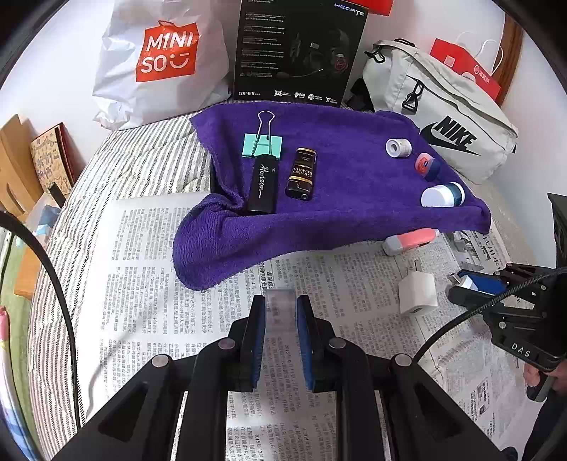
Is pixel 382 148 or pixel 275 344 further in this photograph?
pixel 382 148

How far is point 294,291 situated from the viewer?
154 millimetres

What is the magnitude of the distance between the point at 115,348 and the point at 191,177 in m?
0.176

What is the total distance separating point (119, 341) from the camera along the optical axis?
111 millimetres

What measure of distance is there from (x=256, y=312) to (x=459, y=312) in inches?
7.87

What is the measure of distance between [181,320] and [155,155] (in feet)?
0.688

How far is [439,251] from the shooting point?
7.67 inches

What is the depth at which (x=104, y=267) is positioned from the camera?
13.7 centimetres

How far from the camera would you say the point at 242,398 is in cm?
10.7

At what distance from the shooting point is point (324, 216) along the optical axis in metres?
0.147

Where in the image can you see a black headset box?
[298,50]

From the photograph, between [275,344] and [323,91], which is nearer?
[275,344]

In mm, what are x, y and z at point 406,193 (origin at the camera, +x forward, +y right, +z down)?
(231, 157, -65)

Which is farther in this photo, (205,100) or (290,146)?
(205,100)

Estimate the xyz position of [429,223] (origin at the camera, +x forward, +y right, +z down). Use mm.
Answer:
(185, 154, -23)

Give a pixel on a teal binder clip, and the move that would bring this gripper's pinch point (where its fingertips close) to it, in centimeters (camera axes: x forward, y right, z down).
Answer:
(263,145), offset (8.9, -1.8, -14.4)

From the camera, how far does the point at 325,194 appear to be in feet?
0.674

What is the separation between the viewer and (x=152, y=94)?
217mm

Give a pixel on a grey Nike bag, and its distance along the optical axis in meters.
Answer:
(443,121), 0.265 meters

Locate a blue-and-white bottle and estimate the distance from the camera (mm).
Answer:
(443,195), 188 mm

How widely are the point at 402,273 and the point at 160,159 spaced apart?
29.0 cm

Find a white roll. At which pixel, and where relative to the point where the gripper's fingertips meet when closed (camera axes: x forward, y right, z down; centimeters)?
(399,147), offset (12.6, 17.2, -17.6)

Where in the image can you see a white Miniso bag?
(160, 67)
